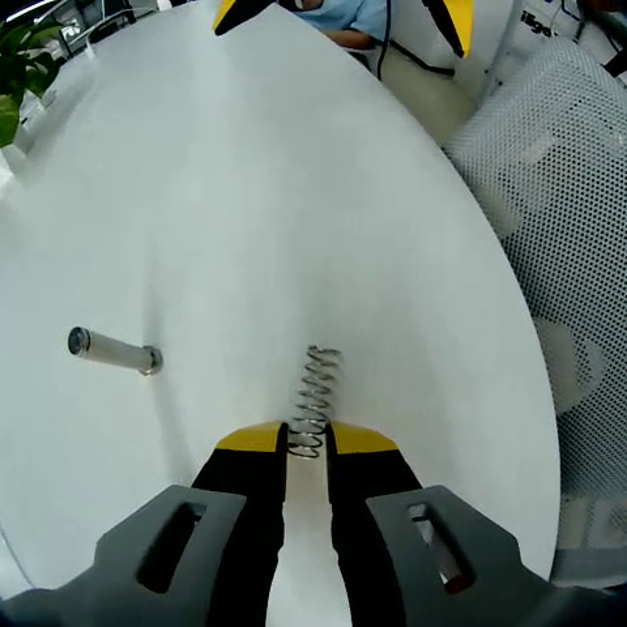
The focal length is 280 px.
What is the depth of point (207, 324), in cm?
13.8
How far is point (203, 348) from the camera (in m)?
0.13
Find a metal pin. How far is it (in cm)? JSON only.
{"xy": [86, 345], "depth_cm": 7.9}
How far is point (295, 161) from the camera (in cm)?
17.0
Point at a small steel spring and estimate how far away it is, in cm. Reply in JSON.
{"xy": [307, 427], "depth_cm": 11.9}
